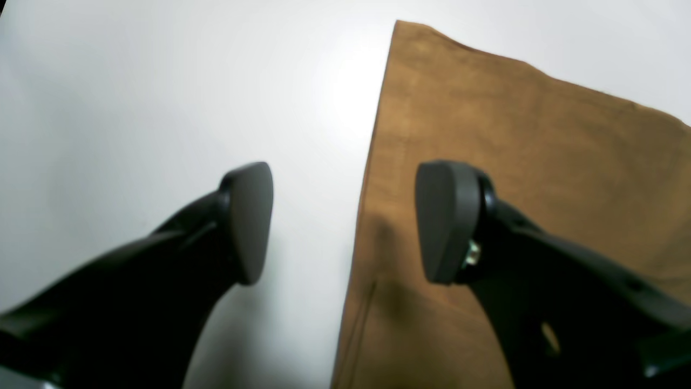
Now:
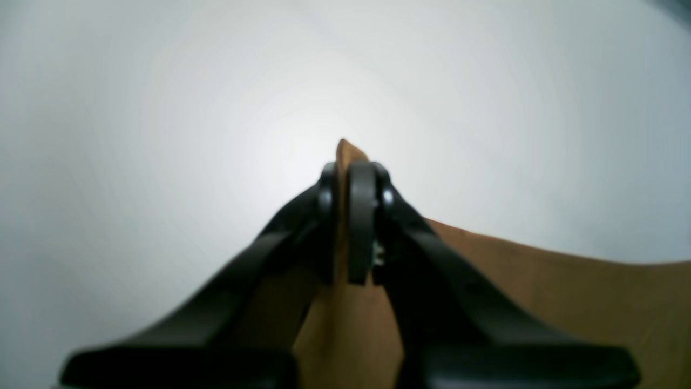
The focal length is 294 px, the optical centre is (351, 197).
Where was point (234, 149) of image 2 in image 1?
[359, 19]
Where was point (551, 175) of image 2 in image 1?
out of view
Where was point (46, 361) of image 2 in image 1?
hidden
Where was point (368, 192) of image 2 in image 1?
moved
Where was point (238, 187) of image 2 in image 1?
[367, 61]
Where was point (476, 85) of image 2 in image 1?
out of view
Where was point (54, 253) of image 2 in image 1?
[207, 130]
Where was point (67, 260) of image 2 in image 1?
[219, 136]
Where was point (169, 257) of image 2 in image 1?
[308, 133]
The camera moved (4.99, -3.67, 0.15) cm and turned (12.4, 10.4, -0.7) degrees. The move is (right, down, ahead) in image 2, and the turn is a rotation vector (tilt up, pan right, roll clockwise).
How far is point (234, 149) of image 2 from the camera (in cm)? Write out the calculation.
Same point in image 1: (359, 19)
Lens distortion: small
Without the rotation = (359, 19) rotated by (-12.4, -10.4, 0.7) degrees = (309, 96)
Disparity in x = 309 - 234 = 75 px
Pixels from centre = 309 - 351 = -42 px
Depth = (focal length · move right - pixels from centre · move ahead) / disparity = (294 · 4.99 - (-42) · 0.15) / 75 = (1467.06 - (-6.3)) / 75 = 1473.36 / 75 = 19.6 cm
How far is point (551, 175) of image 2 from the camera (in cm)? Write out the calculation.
Same point in image 1: out of view, so can't triangulate
Depth ≈ 23.5 cm
